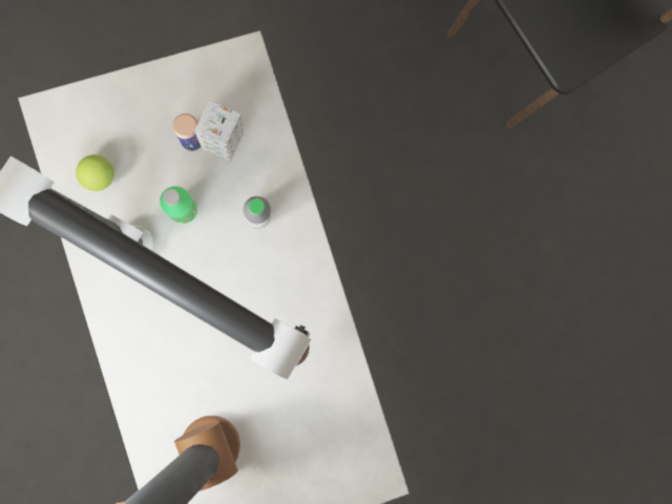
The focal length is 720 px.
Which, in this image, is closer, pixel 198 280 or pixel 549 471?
pixel 198 280

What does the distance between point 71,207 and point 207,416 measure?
64.5 cm

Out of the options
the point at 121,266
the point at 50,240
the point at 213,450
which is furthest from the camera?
the point at 50,240

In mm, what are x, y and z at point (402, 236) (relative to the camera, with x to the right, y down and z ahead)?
(230, -52, 2467)

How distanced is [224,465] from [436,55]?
167.0 cm

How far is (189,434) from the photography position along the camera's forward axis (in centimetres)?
146.0

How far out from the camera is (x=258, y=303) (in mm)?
1603

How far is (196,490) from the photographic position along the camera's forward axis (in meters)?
1.287

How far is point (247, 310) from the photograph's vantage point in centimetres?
117.4

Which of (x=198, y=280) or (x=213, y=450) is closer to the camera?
(x=198, y=280)

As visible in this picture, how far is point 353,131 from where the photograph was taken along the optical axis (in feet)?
8.124

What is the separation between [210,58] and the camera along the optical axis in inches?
64.19

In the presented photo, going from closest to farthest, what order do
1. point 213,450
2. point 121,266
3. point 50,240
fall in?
point 121,266, point 213,450, point 50,240

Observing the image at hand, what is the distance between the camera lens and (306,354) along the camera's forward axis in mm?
1277

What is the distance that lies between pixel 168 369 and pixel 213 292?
19.44 inches

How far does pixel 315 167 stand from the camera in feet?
8.056

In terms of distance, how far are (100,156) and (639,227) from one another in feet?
6.188

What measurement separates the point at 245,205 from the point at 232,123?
17.0 cm

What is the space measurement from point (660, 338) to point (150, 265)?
2.034 metres

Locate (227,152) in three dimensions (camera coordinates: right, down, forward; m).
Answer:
(-0.231, -0.211, 1.523)

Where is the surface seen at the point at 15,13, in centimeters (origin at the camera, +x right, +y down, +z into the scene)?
(-107.4, -79.9, 239.7)

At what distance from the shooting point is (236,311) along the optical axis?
1.158 metres
